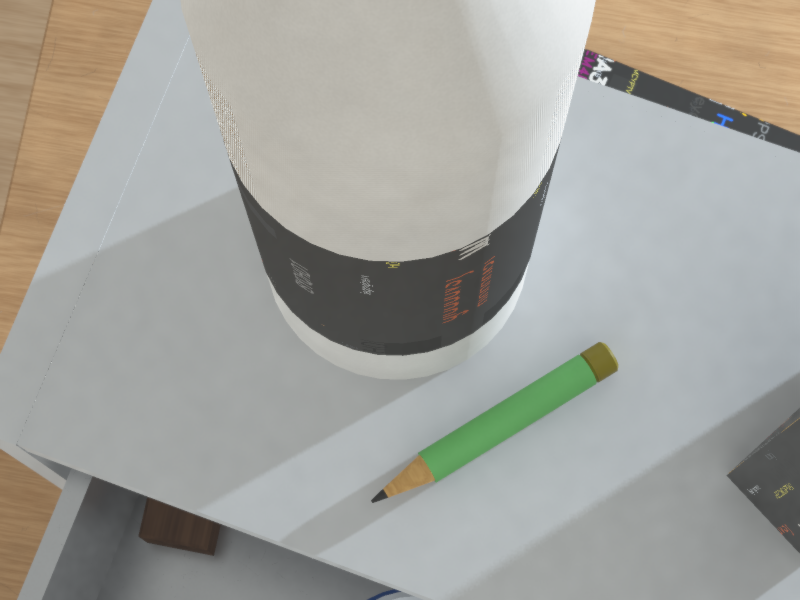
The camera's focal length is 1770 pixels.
> Let me know the depth of the marker at (504, 419). Measure in millimetres. Tell me briefly.
Roughly 571mm from the viewpoint.
> Of the spot at (272, 213) and the spot at (650, 94), which has the smaller depth? Tell me briefly.
The spot at (272, 213) is nearer.
> In this image, which is closer: the spot at (303, 136) or the spot at (601, 79)? Tell me briefly.
The spot at (303, 136), I think.
> Please identify which of the spot at (709, 102) and the spot at (367, 249) is nearest the camera. Tell me briefly.
The spot at (367, 249).
> How far does the spot at (280, 493) lie from the point of view of this shot (millimetres)? Tell me briefly.
Close to 578mm.
